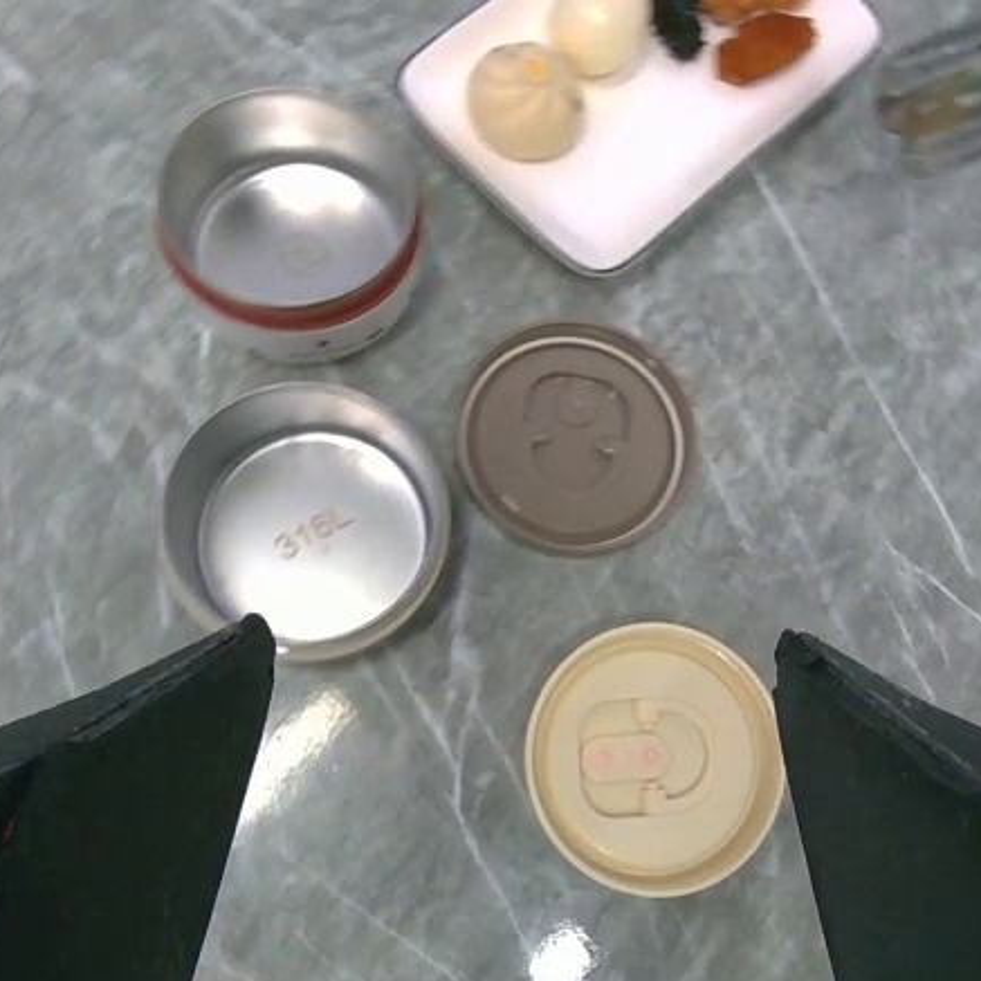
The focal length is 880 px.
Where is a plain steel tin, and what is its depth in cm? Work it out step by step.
Position in the image: (306, 499)
Endpoints: (176, 464), (438, 576)
Size in the image = √((438 − 176)² + (576 − 464)²) = 285 px
Physical size ≈ 12.1 cm
Depth = focal length × physical size / size in the image = 880 × 12.1 / 285 = 37.4 cm
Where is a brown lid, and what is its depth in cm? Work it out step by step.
Position in the image: (575, 425)
Endpoints: (461, 438), (692, 438)
Size in the image = 692 − 461 = 231 px
Physical size ≈ 11.3 cm
Depth = focal length × physical size / size in the image = 880 × 11.3 / 231 = 43.0 cm
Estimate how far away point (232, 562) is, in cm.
38.7
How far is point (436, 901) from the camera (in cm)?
37.4
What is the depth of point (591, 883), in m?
0.385
